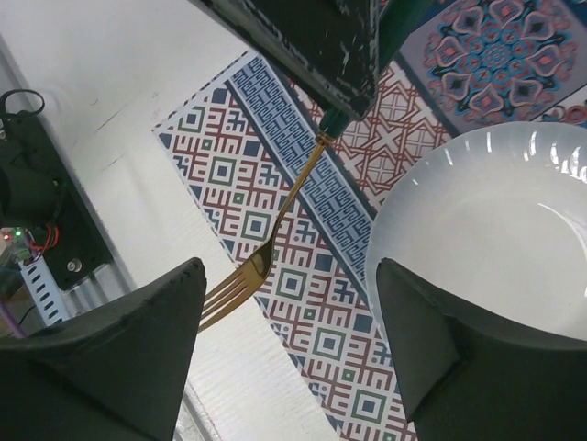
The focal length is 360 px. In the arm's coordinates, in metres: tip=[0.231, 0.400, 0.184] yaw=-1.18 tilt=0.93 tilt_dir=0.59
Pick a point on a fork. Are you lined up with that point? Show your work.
Fork: at (251, 275)
Spot straight below the gripper: (342, 247)
Offset right in the image ≈ -0.021 m
Offset up in the image ≈ -0.006 m
Image right, in the arm's axes = (cos(yaw), sin(yaw)) = (cos(-1.18), sin(-1.18)) = (0.381, -0.925)
Image up, in the arm's axes = (-sin(yaw), cos(yaw)) = (0.925, 0.381)
Move = offset right * image right + offset up * image up = -0.021 * (0.381, -0.925) + (-0.006) * (0.925, 0.381) = (-0.014, 0.017) m
New position = tip + move = (0.231, 0.400) + (-0.014, 0.017) = (0.217, 0.417) m
Distance to move = sqrt((-0.014)^2 + 0.017^2) = 0.022 m
Lined up (within 0.02 m)? 0.022 >= 0.02, so no
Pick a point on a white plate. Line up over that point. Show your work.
White plate: at (486, 218)
Spot straight below the gripper: (342, 247)
Offset right in the image ≈ 0.113 m
Offset up in the image ≈ 0.024 m
Image right, in the arm's axes = (cos(yaw), sin(yaw)) = (cos(-1.18), sin(-1.18)) = (0.381, -0.925)
Image up, in the arm's axes = (-sin(yaw), cos(yaw)) = (0.925, 0.381)
Move = offset right * image right + offset up * image up = 0.113 * (0.381, -0.925) + 0.024 * (0.925, 0.381) = (0.065, -0.095) m
New position = tip + move = (0.231, 0.400) + (0.065, -0.095) = (0.296, 0.305) m
Distance to move = sqrt(0.065^2 + (-0.095)^2) = 0.115 m
Lined up already (within 0.02 m)? 0.115 >= 0.02, so no
